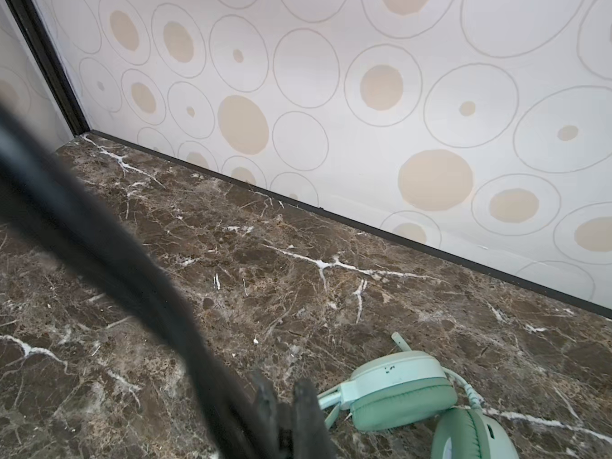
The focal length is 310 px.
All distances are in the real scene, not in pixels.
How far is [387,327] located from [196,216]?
0.348 metres

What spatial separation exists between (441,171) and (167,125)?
0.519 meters

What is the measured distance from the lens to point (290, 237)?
1.670ft

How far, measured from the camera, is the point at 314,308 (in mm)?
429

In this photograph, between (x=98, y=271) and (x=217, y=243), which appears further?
(x=217, y=243)

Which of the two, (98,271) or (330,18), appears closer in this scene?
(98,271)

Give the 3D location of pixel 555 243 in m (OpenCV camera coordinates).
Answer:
(0.361, 0.019, 0.469)

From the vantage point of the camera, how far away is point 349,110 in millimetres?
455

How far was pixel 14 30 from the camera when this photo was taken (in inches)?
20.95

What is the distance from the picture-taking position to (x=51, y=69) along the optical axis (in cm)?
59.0

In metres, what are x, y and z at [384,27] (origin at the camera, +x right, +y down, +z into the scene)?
(0.094, -0.230, 0.372)

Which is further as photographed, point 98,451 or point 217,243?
point 217,243

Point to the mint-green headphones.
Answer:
[398,392]

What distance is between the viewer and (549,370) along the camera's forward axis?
0.405 m

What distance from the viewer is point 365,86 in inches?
16.75

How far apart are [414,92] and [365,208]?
205 mm

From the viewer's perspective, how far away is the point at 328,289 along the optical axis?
451mm

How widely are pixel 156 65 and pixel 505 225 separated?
63.1 centimetres
